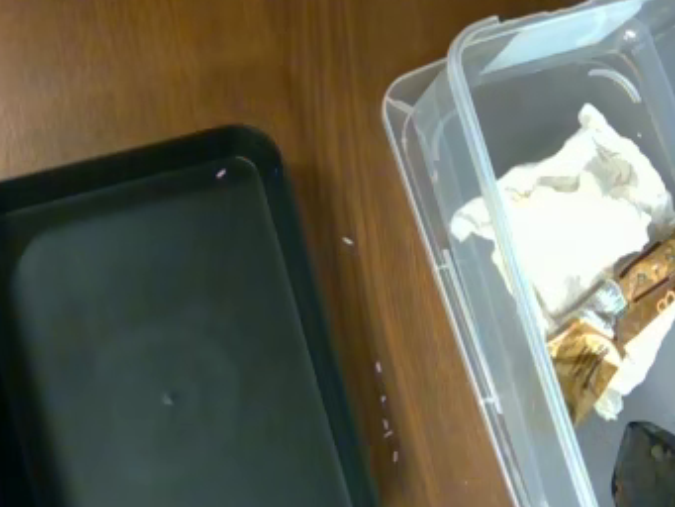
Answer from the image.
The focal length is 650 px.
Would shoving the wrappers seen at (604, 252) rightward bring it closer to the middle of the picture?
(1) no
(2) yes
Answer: (1) no
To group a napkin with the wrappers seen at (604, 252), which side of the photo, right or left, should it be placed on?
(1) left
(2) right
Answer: (2) right
